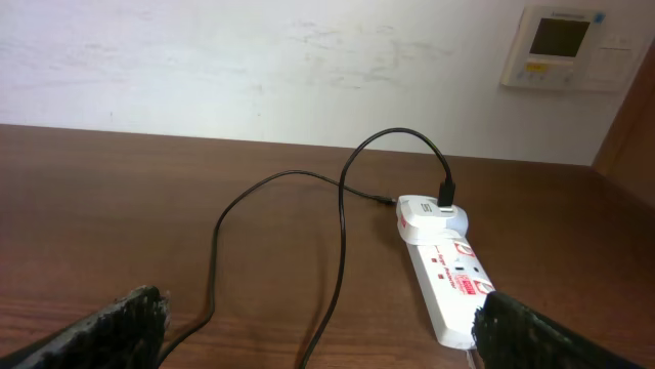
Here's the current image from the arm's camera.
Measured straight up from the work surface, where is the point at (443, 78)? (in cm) 14.2 centimetres
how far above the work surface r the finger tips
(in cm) 17.2 centimetres
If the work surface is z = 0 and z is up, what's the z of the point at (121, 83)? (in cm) 9.0 centimetres
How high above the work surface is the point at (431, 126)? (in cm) 5.3 centimetres
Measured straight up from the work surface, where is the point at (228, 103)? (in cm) 6.8 centimetres
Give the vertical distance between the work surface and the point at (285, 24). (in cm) 20.3 centimetres
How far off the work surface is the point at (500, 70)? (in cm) 16.3 centimetres
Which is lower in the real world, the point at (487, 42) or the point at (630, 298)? the point at (630, 298)
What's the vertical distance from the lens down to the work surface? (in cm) 24.9 centimetres
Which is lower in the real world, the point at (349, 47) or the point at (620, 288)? the point at (620, 288)
